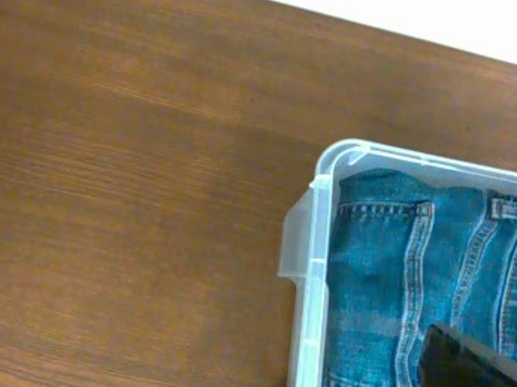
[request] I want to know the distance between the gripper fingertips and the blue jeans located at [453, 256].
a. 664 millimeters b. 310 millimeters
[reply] b
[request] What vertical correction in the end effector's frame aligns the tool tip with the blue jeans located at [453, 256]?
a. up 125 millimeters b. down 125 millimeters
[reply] b
